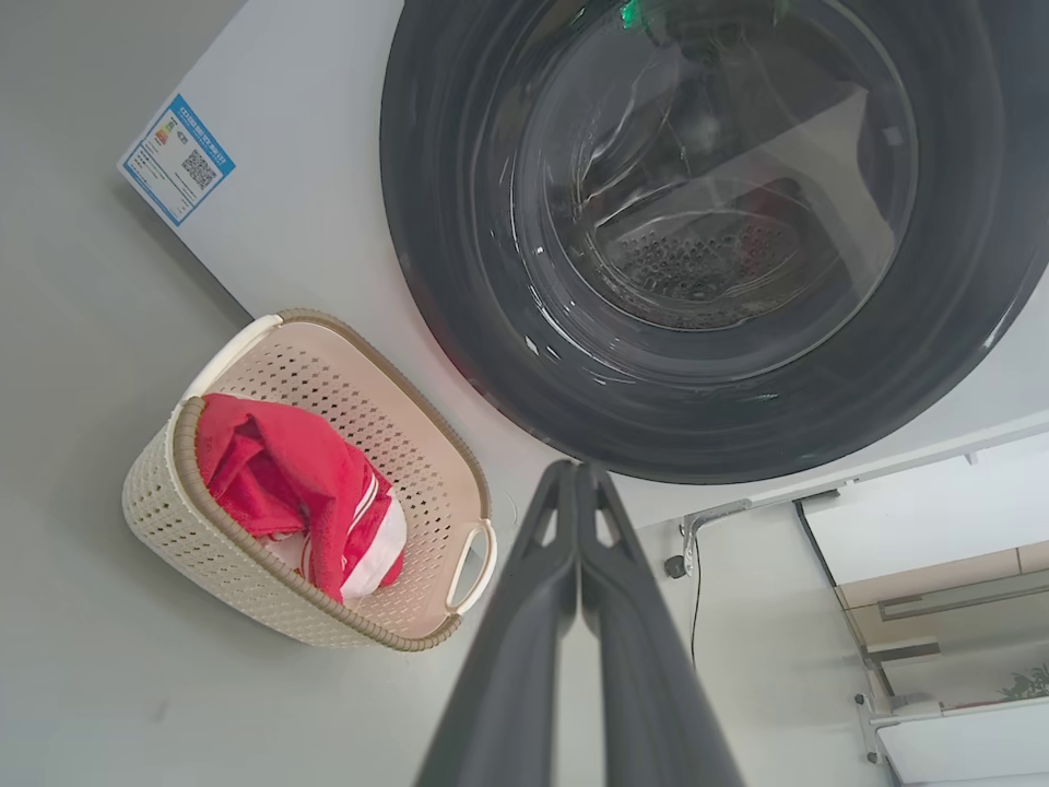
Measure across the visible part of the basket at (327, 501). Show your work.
Actual size ≈ 22.2 cm
Edge pixels: (245, 614), (411, 387)
Apparent size = √((411 − 245)² + (614 − 387)²) = 281 px
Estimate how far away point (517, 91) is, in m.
0.373
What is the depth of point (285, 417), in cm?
35.8
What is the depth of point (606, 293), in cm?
47.1
